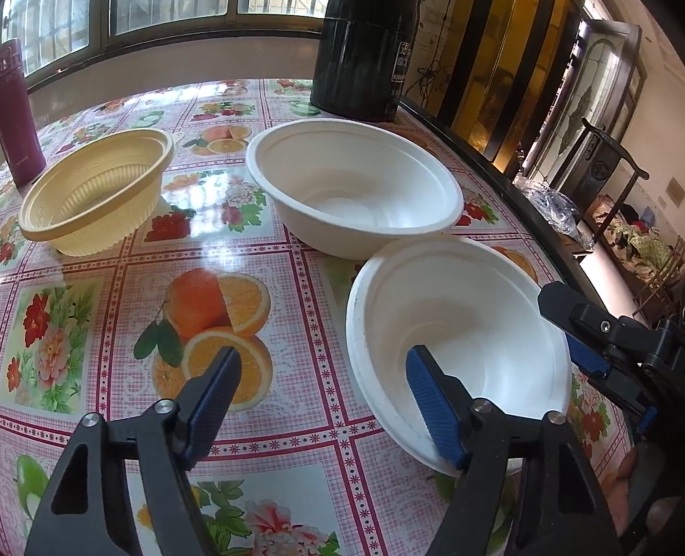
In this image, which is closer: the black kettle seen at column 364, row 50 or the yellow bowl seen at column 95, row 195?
the yellow bowl
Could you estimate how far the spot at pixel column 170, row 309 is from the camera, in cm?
around 13.9 centimeters
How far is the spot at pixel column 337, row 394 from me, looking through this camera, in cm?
around 13.3 centimeters
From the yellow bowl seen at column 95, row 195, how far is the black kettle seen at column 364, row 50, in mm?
around 382 millimeters
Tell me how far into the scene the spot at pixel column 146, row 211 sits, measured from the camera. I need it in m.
around 0.164 meters
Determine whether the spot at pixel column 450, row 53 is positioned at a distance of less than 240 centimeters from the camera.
yes
